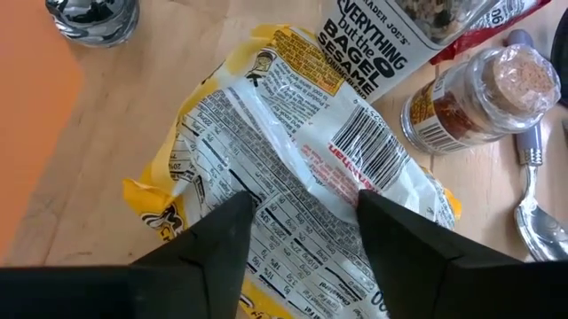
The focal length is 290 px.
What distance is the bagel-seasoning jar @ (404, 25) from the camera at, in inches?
3.6 in
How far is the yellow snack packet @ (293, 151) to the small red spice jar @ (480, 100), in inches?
3.1 in
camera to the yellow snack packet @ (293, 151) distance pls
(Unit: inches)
4.1 in
